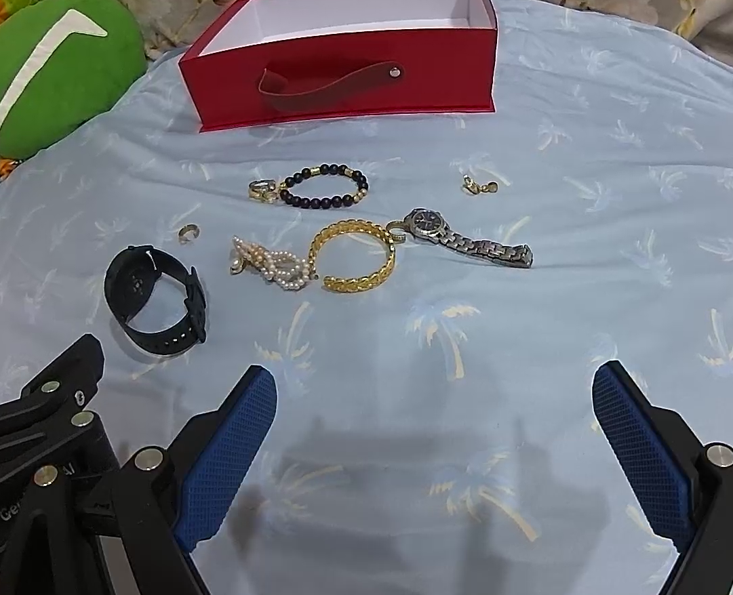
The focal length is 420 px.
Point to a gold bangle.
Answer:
(356, 255)

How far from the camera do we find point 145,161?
1.305 feet

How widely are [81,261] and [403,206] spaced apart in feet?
0.947

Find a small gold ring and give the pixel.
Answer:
[187, 232]

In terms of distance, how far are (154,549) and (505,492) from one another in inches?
6.36

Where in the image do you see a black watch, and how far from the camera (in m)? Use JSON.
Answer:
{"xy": [156, 301], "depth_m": 0.273}

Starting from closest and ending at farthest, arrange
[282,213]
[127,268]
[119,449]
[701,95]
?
[119,449]
[127,268]
[282,213]
[701,95]

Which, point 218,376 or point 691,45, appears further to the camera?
point 691,45

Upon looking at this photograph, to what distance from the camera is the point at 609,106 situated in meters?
0.376

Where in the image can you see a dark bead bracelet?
(321, 186)

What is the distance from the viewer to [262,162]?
1.178ft

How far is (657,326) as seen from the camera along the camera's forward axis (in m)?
0.210

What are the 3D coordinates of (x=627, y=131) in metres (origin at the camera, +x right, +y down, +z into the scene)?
(0.261, -0.167, 0.342)

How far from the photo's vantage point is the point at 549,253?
25.7 centimetres

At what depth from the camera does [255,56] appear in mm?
347

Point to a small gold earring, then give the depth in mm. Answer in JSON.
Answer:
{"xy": [474, 188], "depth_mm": 306}

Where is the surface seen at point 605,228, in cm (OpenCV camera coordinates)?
(17.0, -4.8, 26.4)

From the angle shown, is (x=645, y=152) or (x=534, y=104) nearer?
(x=645, y=152)

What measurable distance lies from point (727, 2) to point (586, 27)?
27.5 cm

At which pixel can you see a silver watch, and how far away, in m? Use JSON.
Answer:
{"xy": [464, 245], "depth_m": 0.266}

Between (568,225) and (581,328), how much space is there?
0.292 feet

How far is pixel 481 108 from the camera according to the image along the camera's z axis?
0.378 meters

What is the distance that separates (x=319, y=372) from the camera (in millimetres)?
226
